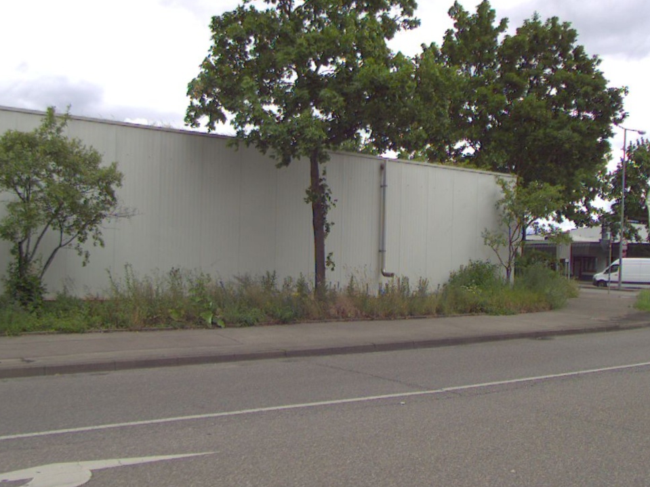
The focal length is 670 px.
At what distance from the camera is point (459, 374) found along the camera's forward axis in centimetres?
972

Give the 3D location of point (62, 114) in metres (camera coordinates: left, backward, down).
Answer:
(5.35, -13.44, -2.54)

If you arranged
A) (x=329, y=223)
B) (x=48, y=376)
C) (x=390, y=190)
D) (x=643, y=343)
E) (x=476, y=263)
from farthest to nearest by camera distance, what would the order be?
(x=476, y=263) > (x=390, y=190) > (x=329, y=223) > (x=643, y=343) > (x=48, y=376)

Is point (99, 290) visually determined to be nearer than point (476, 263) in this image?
Yes

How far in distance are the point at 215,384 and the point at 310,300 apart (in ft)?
24.4

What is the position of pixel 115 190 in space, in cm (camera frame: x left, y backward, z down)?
(518, -1627, -126)

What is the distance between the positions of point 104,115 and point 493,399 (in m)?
12.0

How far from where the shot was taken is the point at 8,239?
14.9 m

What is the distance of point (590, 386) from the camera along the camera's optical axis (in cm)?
880

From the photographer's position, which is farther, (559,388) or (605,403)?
(559,388)

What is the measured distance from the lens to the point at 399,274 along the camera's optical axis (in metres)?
18.7

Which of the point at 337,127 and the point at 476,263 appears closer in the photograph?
the point at 337,127

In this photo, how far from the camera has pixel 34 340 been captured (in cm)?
1077

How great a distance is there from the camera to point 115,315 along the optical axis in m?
13.1

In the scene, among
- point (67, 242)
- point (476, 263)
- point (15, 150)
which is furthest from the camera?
point (476, 263)

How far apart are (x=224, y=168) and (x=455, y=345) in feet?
26.9

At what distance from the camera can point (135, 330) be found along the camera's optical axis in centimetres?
1223

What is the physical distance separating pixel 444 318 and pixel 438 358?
5383 mm

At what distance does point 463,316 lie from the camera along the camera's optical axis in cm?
1700

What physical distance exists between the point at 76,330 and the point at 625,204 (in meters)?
61.4

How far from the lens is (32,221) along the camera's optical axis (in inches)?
483

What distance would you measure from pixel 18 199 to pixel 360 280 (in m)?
11.0

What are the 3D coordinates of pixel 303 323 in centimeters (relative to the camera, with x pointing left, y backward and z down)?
(46, -1431, 166)
